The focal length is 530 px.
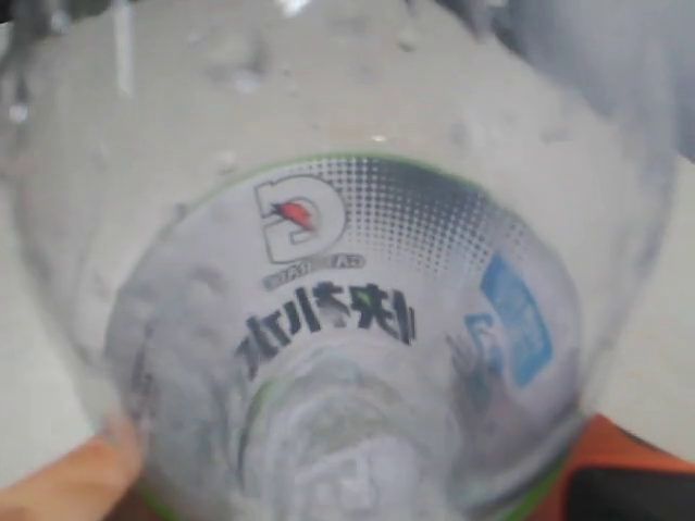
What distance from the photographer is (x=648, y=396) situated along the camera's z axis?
0.349m

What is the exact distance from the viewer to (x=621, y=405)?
13.59 inches

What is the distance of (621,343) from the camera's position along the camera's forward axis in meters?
0.372

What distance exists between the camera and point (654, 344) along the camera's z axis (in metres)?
0.372

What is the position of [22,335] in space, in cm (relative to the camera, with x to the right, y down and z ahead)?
(-22.2, 5.1, 37.1)

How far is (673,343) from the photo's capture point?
37.3 centimetres

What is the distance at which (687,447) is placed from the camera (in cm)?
33.0

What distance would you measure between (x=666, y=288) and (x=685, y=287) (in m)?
0.015

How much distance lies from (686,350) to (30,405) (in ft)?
1.408

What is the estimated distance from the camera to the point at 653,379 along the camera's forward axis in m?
0.356

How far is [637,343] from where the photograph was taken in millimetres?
372

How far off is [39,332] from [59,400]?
2.27 inches

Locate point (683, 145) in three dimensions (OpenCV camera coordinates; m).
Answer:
(0.309, -0.106, 0.495)

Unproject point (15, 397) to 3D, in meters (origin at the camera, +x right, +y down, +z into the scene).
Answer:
(-0.209, 0.086, 0.344)

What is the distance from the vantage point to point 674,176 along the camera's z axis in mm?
471
